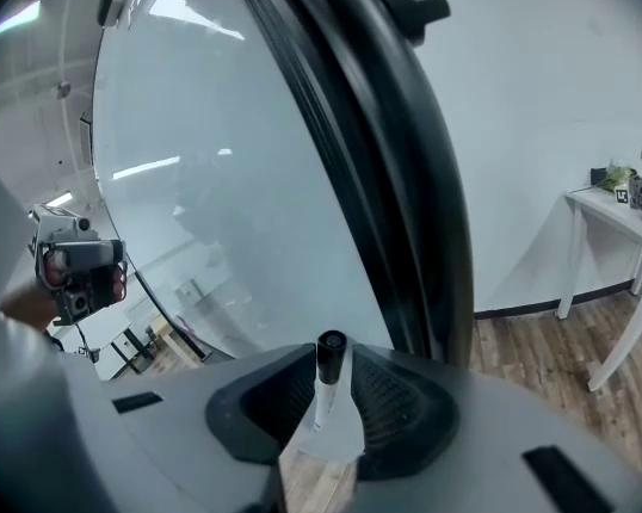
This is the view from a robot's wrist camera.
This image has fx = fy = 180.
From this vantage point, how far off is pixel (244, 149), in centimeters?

I'd estimate 8 centimeters.

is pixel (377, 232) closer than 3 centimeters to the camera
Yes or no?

No.

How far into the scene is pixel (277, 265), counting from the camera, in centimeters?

Estimated at 11 centimeters.

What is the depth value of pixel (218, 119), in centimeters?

That's 8 centimeters.

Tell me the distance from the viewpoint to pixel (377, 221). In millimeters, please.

Its depth is about 62 millimeters.

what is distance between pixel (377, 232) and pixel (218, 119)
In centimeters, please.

Roughly 10 centimeters.

